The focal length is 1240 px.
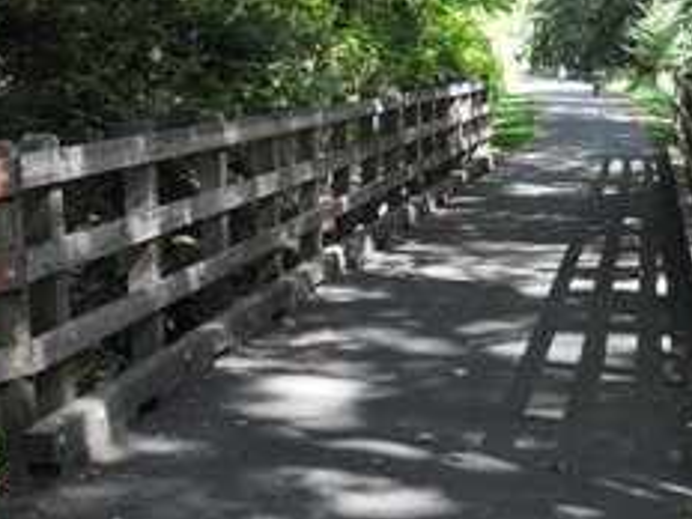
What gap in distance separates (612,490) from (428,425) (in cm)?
117

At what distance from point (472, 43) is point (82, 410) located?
28200 millimetres

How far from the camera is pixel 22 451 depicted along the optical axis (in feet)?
17.2

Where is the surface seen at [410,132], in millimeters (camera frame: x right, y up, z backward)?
(654, 1287, -12531)

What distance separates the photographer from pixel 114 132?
28.9 ft

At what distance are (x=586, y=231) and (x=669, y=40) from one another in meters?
38.1

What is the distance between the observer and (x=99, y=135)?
892 centimetres

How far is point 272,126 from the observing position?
310 inches

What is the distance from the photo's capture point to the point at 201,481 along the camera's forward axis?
208 inches

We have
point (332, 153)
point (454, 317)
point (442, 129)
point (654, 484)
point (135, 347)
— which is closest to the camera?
point (654, 484)

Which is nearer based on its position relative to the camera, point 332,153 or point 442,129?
point 332,153

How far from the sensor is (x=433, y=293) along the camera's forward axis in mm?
9083

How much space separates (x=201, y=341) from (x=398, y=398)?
114cm

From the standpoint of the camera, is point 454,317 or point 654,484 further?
point 454,317

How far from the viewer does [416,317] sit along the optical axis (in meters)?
8.31

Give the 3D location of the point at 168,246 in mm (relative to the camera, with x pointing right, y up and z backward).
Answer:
(-1330, 112, -9624)

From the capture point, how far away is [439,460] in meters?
5.45

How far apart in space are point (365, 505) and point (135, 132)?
2638 mm

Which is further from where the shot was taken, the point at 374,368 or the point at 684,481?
the point at 374,368

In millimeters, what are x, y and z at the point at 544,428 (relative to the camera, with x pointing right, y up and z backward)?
(943, -796, -5893)

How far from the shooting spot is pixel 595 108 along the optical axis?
36313 mm

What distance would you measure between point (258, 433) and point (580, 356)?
89.6 inches

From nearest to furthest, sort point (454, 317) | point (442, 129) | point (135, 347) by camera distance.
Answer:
point (135, 347), point (454, 317), point (442, 129)
